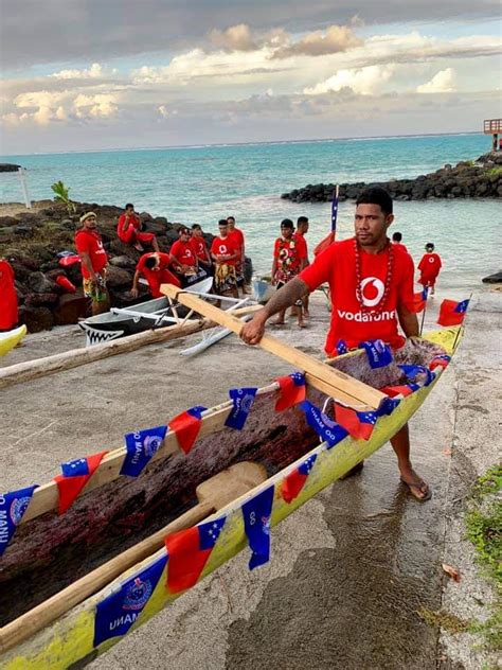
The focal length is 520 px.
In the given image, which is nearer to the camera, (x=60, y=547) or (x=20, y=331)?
(x=60, y=547)

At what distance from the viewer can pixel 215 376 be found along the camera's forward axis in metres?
6.39

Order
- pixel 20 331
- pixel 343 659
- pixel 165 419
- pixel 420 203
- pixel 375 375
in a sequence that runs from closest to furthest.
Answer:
pixel 343 659
pixel 375 375
pixel 165 419
pixel 20 331
pixel 420 203

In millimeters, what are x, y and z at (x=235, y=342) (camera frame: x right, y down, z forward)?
(-228, 118, 7758)

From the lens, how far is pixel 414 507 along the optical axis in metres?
3.71

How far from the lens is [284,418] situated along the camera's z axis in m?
3.74

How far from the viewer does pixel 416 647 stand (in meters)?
2.62

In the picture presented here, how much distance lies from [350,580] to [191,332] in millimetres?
4757

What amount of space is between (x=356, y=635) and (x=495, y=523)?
4.31ft

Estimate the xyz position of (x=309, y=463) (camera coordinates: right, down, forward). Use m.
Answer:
(0.29, 0.64, 2.59)

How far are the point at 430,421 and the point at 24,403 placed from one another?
168 inches

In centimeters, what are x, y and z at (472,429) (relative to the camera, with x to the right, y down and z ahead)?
(198, 85, 466)

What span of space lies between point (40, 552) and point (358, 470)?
2.43 metres

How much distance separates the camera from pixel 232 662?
2594 millimetres

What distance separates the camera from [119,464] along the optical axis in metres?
2.66

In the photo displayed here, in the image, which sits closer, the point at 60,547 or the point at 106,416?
the point at 60,547

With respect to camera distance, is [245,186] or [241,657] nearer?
[241,657]

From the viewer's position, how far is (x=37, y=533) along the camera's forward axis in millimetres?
2596

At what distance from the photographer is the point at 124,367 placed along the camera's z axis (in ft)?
22.4

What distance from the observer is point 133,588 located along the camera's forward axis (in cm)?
190

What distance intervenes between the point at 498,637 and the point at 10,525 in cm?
242

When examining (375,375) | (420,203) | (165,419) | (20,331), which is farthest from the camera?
(420,203)

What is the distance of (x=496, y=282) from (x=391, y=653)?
464 inches
